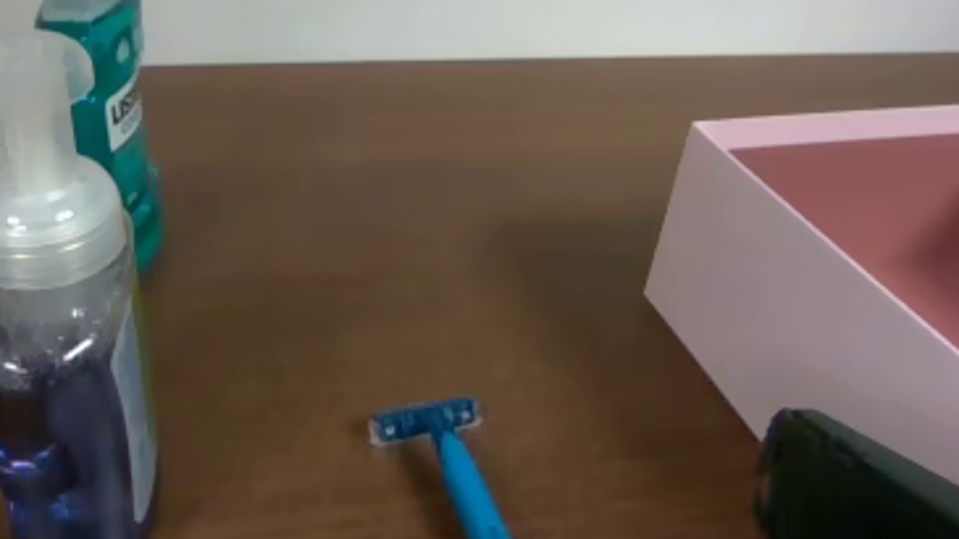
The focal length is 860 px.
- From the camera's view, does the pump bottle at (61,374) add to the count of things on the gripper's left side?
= yes
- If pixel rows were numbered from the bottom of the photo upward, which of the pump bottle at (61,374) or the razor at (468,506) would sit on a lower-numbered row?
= the razor
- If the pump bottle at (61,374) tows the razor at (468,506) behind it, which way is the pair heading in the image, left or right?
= left
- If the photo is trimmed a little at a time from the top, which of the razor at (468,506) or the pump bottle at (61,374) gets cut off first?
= the pump bottle
